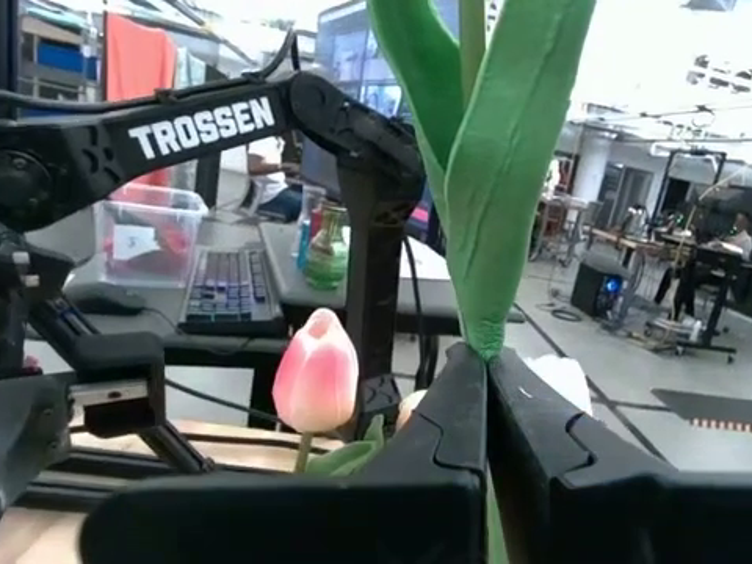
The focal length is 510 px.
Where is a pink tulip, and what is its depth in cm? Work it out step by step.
Pixel: (314, 390)
Endpoints: (310, 433), (322, 309)
Size in pixels = sqrt((322 - 310)^2 + (433 - 309)^2) = 125 px
Real size: about 4.6 cm
Depth = focal length * real size / size in pixels = 510 * 4.6 / 125 = 18.8 cm
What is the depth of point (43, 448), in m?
0.236
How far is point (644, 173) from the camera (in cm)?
559.3
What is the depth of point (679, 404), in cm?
343.6
